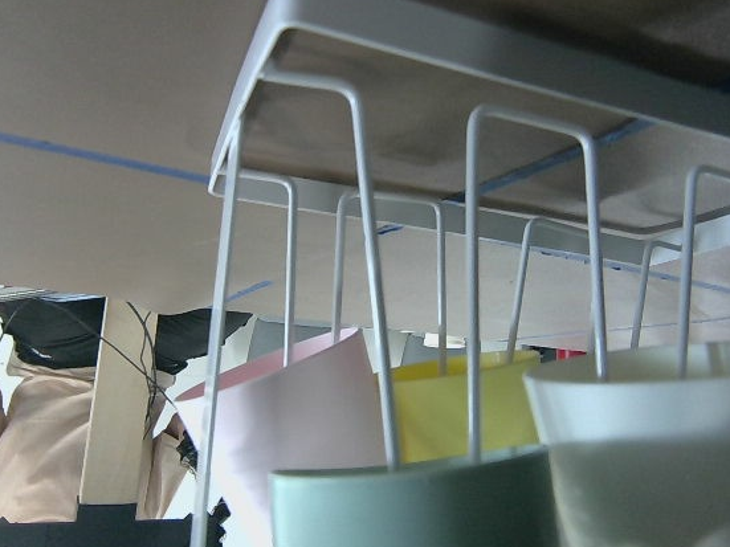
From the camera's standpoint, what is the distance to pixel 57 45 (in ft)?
0.57

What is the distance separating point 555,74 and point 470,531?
4.31 inches

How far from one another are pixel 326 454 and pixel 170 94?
0.428ft

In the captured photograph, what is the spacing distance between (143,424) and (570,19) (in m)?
1.23

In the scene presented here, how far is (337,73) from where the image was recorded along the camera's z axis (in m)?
0.18

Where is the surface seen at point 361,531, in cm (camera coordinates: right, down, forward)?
(-0.1, 5.0, 12.1)

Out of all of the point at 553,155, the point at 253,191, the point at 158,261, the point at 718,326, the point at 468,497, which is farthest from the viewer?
the point at 718,326

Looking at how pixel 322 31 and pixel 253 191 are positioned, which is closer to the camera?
pixel 322 31

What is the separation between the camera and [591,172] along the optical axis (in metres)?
0.19

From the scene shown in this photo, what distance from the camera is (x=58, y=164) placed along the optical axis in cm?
26.5

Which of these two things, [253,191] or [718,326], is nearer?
[253,191]

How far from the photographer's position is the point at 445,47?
14.3 centimetres

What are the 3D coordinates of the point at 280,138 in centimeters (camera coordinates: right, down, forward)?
(-3.1, -5.0, 22.6)

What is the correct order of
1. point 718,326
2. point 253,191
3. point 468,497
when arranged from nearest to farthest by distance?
point 468,497
point 253,191
point 718,326

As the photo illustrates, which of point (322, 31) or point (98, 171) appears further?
point (98, 171)

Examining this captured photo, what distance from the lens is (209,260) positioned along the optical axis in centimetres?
43.5

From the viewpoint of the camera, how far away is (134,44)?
0.17 m

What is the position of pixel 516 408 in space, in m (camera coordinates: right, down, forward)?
(0.059, 0.052, 0.239)

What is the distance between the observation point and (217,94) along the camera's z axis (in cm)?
19.6

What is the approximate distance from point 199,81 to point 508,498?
146 millimetres

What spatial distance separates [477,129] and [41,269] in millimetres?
438

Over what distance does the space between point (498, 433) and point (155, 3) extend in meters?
0.18

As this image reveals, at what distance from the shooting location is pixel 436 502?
4.71 inches
